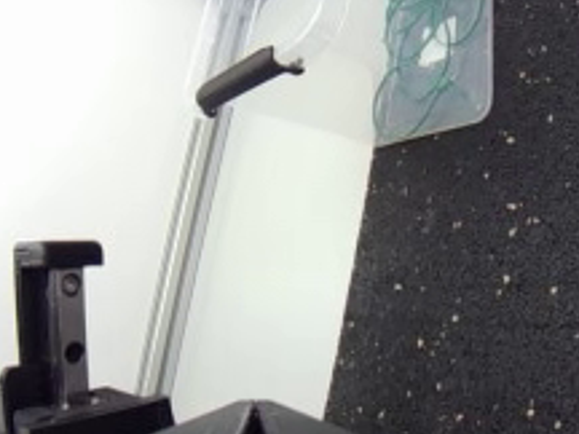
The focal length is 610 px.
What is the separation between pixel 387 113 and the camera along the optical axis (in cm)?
46.3

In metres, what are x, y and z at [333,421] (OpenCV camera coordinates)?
(0.038, 0.171, 0.491)

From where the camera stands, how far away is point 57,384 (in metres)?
0.157

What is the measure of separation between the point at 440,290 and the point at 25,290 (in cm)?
33.1

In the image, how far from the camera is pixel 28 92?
75.2cm

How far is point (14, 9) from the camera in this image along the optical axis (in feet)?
2.440

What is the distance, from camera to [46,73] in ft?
2.518

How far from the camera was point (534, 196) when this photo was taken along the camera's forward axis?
0.384 meters

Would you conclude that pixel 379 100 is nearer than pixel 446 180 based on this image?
Yes

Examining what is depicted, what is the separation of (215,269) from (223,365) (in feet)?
0.457

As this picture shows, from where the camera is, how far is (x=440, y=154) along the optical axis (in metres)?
0.472

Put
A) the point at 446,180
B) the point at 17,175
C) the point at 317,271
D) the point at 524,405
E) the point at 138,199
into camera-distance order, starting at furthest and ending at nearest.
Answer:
the point at 138,199, the point at 17,175, the point at 317,271, the point at 446,180, the point at 524,405

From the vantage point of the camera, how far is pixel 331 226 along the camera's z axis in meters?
0.592

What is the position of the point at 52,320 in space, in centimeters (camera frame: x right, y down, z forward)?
(-6.7, 2.9, 16.2)

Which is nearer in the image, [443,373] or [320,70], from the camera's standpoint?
[320,70]

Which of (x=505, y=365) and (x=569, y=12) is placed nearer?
(x=505, y=365)

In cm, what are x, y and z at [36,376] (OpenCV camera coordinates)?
(-7.0, 4.4, 15.5)

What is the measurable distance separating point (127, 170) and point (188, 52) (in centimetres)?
20.7

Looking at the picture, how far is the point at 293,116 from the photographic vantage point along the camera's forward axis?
466 mm

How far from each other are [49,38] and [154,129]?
200 millimetres

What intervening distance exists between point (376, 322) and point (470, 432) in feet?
0.432

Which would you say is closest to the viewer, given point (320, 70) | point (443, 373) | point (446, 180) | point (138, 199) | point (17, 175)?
point (320, 70)

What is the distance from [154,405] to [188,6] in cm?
82.8
